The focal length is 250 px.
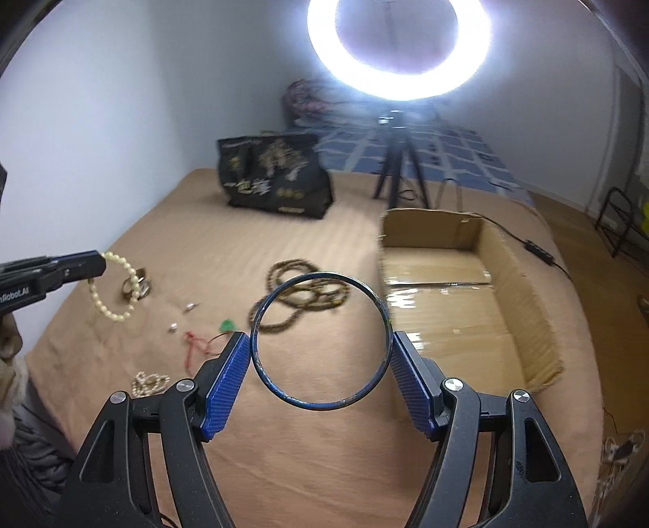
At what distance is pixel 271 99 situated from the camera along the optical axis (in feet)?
3.101

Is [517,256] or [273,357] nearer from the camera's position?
[273,357]

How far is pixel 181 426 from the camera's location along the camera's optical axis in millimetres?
50

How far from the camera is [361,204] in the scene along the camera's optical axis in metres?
0.471

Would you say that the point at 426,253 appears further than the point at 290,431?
Yes

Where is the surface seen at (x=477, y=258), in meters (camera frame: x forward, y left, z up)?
(0.328, -0.241, 0.018)

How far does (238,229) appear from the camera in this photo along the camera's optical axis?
0.439 metres

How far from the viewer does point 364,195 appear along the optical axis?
19.52 inches

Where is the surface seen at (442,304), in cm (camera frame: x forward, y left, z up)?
(27.8, -15.1, -4.1)

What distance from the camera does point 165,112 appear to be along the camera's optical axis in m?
0.503

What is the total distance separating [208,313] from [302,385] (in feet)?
0.526

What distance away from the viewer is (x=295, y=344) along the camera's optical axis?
265mm

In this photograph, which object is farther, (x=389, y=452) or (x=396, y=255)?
(x=396, y=255)

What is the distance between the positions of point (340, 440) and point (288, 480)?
6.2 centimetres

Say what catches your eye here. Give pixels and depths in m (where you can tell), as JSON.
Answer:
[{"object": "bangle", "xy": [321, 340]}, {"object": "cardboard box", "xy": [523, 309], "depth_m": 0.215}]

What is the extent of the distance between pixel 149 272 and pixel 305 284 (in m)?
0.293

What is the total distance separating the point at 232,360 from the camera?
0.087m

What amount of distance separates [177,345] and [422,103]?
1.176 metres
